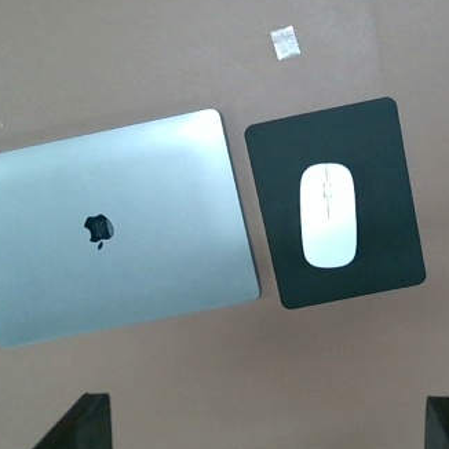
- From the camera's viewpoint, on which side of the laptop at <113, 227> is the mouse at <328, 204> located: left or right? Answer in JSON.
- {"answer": "right"}
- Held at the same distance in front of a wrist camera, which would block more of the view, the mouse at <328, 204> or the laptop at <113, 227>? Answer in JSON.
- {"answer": "the laptop"}
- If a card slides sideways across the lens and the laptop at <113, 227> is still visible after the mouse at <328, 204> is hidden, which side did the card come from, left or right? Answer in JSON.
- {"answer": "right"}
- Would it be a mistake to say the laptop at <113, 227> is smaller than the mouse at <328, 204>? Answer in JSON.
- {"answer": "yes"}
